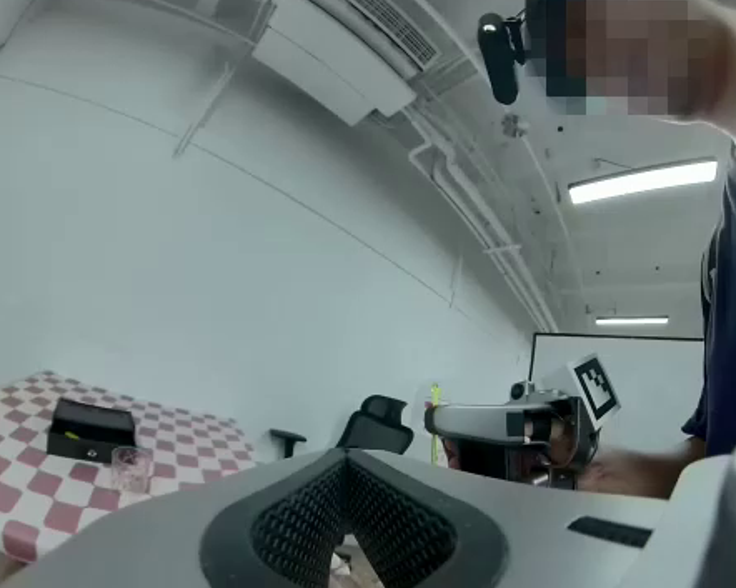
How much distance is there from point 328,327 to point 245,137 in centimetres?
135.7

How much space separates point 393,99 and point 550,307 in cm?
443.1

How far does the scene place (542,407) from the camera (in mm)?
183

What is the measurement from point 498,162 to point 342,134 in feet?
5.657

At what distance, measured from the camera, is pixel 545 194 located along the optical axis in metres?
2.673

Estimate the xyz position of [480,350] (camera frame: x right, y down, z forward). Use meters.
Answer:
(1.408, 0.681, 2.971)

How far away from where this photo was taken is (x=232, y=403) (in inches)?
45.62

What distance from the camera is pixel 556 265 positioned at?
12.229 ft

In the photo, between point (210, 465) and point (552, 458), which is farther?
point (210, 465)

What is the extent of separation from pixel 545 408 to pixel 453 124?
2357 mm

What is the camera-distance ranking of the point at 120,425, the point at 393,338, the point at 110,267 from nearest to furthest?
1. the point at 120,425
2. the point at 110,267
3. the point at 393,338

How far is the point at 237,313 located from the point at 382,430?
112.3cm

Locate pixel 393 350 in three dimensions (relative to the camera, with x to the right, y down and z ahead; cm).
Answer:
(21.2, 45.4, 198.9)

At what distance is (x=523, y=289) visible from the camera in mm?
3025

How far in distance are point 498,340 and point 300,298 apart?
301.6 centimetres

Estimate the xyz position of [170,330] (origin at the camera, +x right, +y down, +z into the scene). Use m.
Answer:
(-0.971, 0.163, 1.017)

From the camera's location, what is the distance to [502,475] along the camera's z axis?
7.62 inches

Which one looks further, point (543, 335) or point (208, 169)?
point (543, 335)

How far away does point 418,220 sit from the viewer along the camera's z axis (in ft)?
7.854

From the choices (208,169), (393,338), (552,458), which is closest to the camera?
(552,458)

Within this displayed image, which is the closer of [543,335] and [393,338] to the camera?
[543,335]

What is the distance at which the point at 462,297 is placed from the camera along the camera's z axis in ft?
9.094

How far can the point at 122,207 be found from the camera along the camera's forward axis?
0.909 meters
